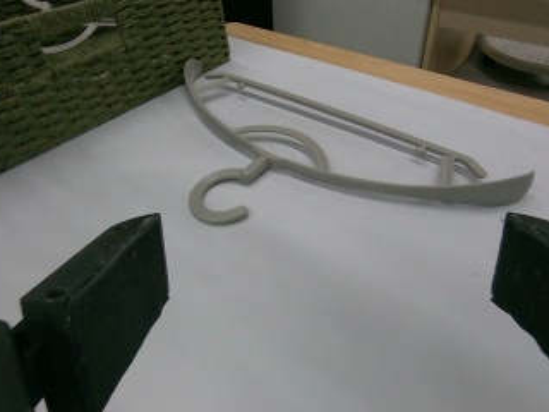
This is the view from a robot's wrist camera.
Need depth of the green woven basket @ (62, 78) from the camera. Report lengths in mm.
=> The camera is 389 mm from the green woven basket @ (62, 78).
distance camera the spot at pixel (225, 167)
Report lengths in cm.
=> That's 35.9 cm.
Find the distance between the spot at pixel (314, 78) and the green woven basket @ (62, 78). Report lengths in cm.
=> Around 28.3 cm, point to point.
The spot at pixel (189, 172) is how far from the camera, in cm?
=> Estimated at 35.9 cm.
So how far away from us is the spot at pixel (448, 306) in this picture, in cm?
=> Looks like 23.3 cm.
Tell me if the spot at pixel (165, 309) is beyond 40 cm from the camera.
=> no
